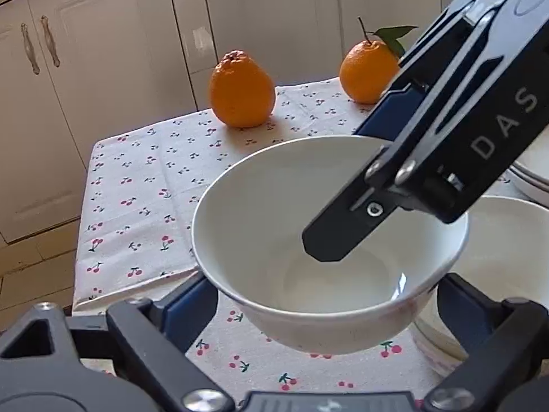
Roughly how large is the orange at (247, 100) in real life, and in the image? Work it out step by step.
Actual size: about 8.8 cm
Edge pixels: (215, 68), (266, 119)
Size in pixels = sqrt((266 - 215)^2 + (119 - 68)^2) = 72 px
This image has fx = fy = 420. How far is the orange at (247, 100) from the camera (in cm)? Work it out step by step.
Distance from the camera = focal length * actual size / size in pixels = 420 * 8.8 / 72 = 51.3 cm
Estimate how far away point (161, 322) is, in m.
0.10
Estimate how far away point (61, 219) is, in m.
1.10
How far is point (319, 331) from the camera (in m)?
0.12
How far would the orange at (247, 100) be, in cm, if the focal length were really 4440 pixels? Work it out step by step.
Distance from the camera = focal length * actual size / size in pixels = 4440 * 8.8 / 72 = 542.7 cm
